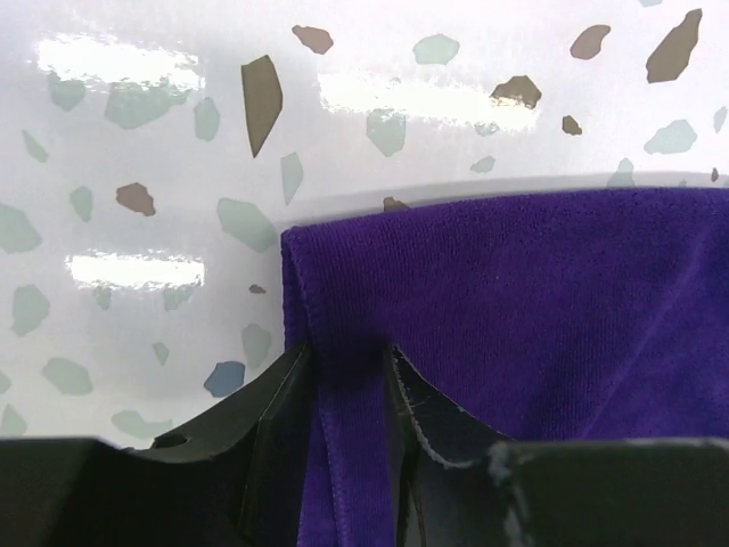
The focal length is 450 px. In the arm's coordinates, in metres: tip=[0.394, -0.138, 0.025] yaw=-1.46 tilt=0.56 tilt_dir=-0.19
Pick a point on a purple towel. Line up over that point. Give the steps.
Purple towel: pixel (565, 313)
Spot straight below the gripper: (347, 350)
Offset right in the image ≈ 0.080 m
Offset up in the image ≈ 0.007 m
Image right, in the arm's axes = (cos(yaw), sin(yaw)) = (cos(-1.46), sin(-1.46)) = (0.111, -0.994)
Image up, in the arm's axes = (-sin(yaw), cos(yaw)) = (0.994, 0.111)
Move = offset right × image right + offset up × image up = 0.080 × (0.111, -0.994) + 0.007 × (0.994, 0.111) = (0.016, -0.079) m
New position = tip + move = (0.394, -0.138) + (0.016, -0.079) = (0.410, -0.217) m
Length of the move = √(0.016² + (-0.079)²) = 0.081 m
Lined up before the move (within 0.02 m)? 0.081 ≥ 0.02, so no
